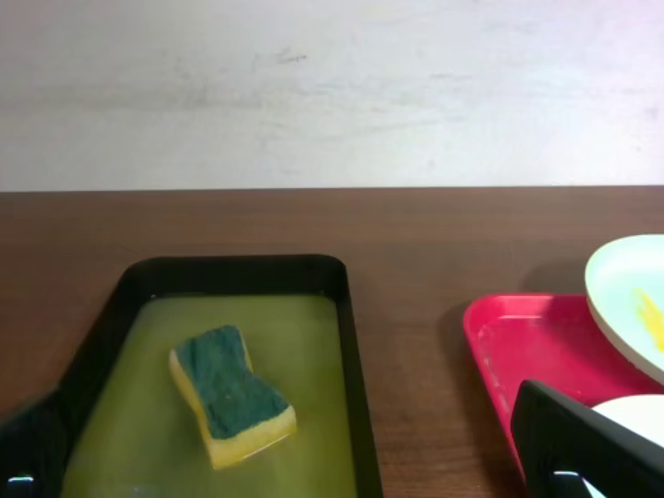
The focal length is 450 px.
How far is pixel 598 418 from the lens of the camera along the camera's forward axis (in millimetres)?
79

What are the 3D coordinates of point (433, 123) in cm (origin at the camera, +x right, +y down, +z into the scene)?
(12.8, -16.0, 58.5)

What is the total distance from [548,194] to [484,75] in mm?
175

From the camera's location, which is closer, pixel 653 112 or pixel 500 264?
pixel 500 264

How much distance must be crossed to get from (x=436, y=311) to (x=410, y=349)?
0.182 feet

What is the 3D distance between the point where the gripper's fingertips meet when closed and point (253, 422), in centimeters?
18.2

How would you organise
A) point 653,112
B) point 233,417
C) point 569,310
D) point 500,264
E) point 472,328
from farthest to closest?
point 653,112 > point 500,264 > point 569,310 > point 472,328 > point 233,417

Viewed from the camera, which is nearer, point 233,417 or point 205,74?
point 233,417

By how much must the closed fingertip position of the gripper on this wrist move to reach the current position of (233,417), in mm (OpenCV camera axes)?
(-50, 65, 164)

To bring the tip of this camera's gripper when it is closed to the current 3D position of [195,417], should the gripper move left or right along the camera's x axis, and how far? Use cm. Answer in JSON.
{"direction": "left", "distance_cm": 8.1}

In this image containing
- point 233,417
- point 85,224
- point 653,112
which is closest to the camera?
point 233,417

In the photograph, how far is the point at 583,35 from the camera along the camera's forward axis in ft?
1.765

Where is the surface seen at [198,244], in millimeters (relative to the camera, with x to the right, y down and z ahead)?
(-148, -5, 486)

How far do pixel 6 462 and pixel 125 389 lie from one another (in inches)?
10.15

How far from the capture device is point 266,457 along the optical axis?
0.264 m

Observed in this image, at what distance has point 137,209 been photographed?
561 millimetres

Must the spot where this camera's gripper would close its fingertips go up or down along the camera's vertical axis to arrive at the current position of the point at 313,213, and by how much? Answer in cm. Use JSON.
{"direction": "up", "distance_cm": 7.7}

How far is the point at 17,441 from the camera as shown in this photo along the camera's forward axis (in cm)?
7.2

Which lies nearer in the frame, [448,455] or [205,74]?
[448,455]

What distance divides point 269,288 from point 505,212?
12.55 inches

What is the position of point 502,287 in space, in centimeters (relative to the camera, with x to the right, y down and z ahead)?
(15.5, 3.5, 42.5)

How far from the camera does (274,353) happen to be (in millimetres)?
338

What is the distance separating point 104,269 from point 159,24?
0.293 meters

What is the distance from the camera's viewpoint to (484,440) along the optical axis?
0.932ft

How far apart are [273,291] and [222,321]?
2.20 inches

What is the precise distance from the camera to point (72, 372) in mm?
274

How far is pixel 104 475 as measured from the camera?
24.8cm
